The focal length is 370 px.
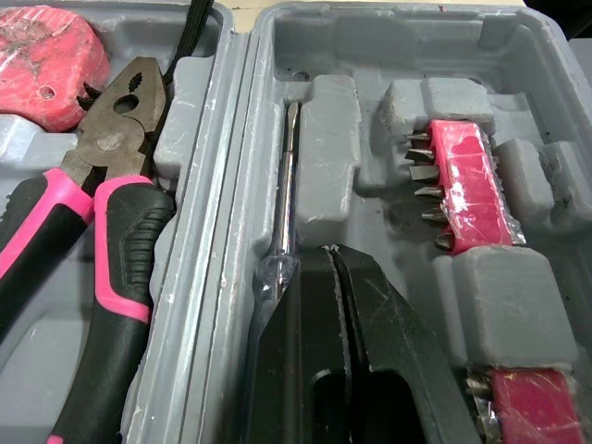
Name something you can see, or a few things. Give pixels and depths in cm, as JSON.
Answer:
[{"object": "screwdriver", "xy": [288, 176], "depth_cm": 11.5}, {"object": "pliers", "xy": [103, 212], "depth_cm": 10.0}]

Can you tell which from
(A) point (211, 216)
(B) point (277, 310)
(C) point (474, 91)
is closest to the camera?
(B) point (277, 310)

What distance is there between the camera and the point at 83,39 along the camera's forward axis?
14.1cm

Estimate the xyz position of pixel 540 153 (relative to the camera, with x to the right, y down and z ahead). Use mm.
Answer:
(81, -23, 120)

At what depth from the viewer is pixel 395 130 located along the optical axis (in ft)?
0.407

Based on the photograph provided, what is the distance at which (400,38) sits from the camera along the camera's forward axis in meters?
0.142

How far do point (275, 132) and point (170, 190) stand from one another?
1.51 inches

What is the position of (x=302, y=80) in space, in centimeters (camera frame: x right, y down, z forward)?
(0.2, -5.5, 14.2)

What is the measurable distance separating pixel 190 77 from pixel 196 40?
22mm

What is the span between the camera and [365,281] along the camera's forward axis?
0.078 meters

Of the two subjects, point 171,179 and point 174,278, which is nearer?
point 174,278

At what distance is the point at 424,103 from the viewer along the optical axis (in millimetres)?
126

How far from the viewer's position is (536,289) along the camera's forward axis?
91mm

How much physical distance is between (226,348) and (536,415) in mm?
72

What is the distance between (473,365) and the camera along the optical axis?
8.6cm

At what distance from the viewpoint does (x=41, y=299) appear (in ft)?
0.320

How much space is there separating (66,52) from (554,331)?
18.2cm

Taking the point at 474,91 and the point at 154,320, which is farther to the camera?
the point at 474,91
